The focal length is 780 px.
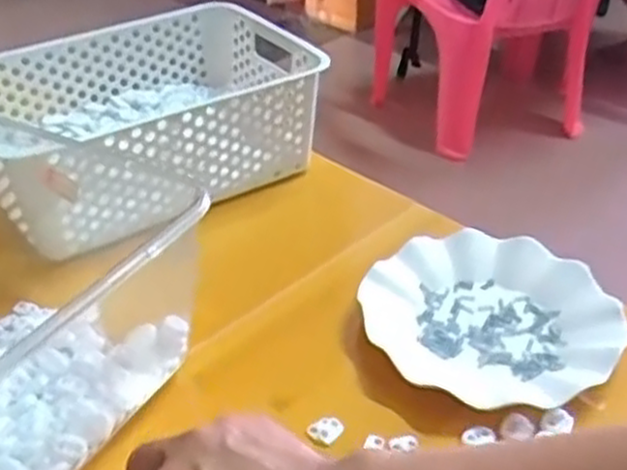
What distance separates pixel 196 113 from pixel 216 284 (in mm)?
170

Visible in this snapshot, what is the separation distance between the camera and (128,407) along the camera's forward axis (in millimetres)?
504

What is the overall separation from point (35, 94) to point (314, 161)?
0.275 m

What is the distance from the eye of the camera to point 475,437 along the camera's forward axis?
1.649 ft

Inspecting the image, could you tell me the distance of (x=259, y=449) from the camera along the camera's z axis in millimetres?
400

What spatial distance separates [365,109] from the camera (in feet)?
6.418

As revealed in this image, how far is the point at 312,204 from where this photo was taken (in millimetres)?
752

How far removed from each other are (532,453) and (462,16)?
4.653 ft

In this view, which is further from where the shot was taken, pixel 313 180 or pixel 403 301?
pixel 313 180

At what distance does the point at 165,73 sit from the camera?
81.7 centimetres

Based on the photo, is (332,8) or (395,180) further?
(332,8)

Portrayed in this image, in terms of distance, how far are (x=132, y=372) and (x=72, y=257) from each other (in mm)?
174

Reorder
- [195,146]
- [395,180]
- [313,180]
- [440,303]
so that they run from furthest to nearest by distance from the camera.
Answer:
[395,180]
[313,180]
[195,146]
[440,303]

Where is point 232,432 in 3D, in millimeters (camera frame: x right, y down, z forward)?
(-42, 103, 407)

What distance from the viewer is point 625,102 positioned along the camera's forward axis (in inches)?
97.26

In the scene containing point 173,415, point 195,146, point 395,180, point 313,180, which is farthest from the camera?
point 395,180

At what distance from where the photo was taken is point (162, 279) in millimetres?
641

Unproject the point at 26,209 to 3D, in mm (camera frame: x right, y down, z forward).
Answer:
(-226, -20, 617)

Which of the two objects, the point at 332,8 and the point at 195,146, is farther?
the point at 332,8

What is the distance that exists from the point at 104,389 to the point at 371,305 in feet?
0.647

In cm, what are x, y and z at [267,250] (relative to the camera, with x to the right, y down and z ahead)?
(-4.4, 1.5, 75.5)

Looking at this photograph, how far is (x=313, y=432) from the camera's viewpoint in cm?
50.7

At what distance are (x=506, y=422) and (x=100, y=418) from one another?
0.258 meters
